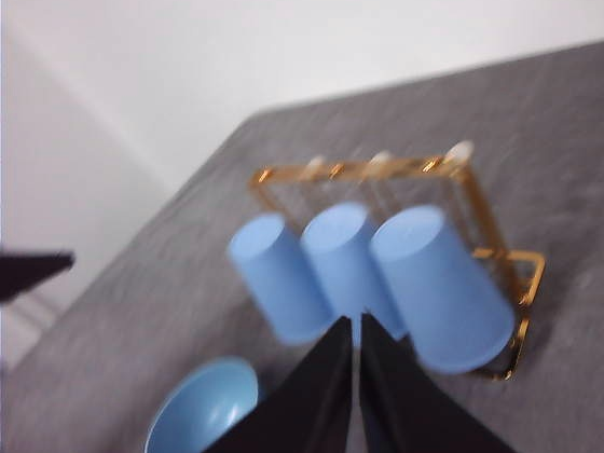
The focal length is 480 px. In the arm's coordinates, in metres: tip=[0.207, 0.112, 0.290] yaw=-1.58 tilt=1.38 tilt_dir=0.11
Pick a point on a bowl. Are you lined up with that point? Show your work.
Bowl: at (206, 416)
Spot straight below the gripper: below the image
Error right in the image ≈ -0.294 m
Error up in the image ≈ 0.202 m
Image right, in the arm's axes = (cos(yaw), sin(yaw)) = (cos(-1.58), sin(-1.58)) = (-0.009, -1.000)
Image up, in the arm's axes = (-sin(yaw), cos(yaw)) = (1.000, -0.009)
Move = error right × image right + error up × image up = -0.294 × (-0.009, -1.000) + 0.202 × (1.000, -0.009) = (0.205, 0.292) m
New position = tip + move = (0.207, 0.112) + (0.205, 0.292) = (0.412, 0.404) m
Length of the move = √(0.205² + 0.292²) = 0.357 m
Lined up (within 0.02 m)? 0.357 ≥ 0.02, so no
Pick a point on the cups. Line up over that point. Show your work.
Cups: at (442, 287)
Spot straight below the gripper: below the image
Error right in the image ≈ -0.012 m
Error up in the image ≈ 0.162 m
Image right, in the arm's axes = (cos(yaw), sin(yaw)) = (cos(-1.58), sin(-1.58)) = (-0.009, -1.000)
Image up, in the arm's axes = (-sin(yaw), cos(yaw)) = (1.000, -0.009)
Move = error right × image right + error up × image up = -0.012 × (-0.009, -1.000) + 0.162 × (1.000, -0.009) = (0.162, 0.011) m
New position = tip + move = (0.207, 0.112) + (0.162, 0.011) = (0.369, 0.123) m
Length of the move = √(0.162² + 0.011²) = 0.162 m
Already lined up (within 0.02 m)? 0.162 ≥ 0.02, so no
